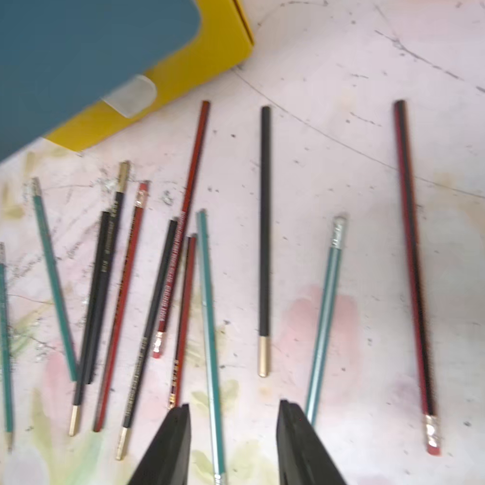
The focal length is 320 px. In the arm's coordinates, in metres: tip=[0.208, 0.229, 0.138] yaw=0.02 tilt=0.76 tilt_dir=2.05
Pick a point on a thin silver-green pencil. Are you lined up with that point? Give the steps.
Thin silver-green pencil: pixel (209, 337)
Spot straight below the gripper: (307, 362)
Error right in the image ≈ -0.069 m
Error up in the image ≈ 0.012 m
Image right, in the arm's axes = (cos(yaw), sin(yaw)) = (cos(0.02), sin(0.02)) = (1.000, 0.020)
Image up, in the arm's axes = (-sin(yaw), cos(yaw)) = (-0.020, 1.000)
Move = error right × image right + error up × image up = -0.069 × (1.000, 0.020) + 0.012 × (-0.020, 1.000) = (-0.069, 0.011) m
Target = tip + move = (0.208, 0.229) + (-0.069, 0.011) = (0.139, 0.240) m
Distance to move = √((-0.069)² + 0.011²) = 0.070 m
Lined up (within 0.02 m)? 0.070 ≥ 0.02, so no
